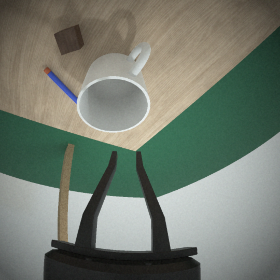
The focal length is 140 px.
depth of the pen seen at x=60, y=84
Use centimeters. 18.1 centimeters.
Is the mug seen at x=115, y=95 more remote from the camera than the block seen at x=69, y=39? Yes.
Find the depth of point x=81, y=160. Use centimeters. 227.0 centimeters.
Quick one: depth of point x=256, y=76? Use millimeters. 1143 millimeters.
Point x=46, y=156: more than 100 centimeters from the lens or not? Yes.
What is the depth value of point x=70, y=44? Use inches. 4.8 inches.
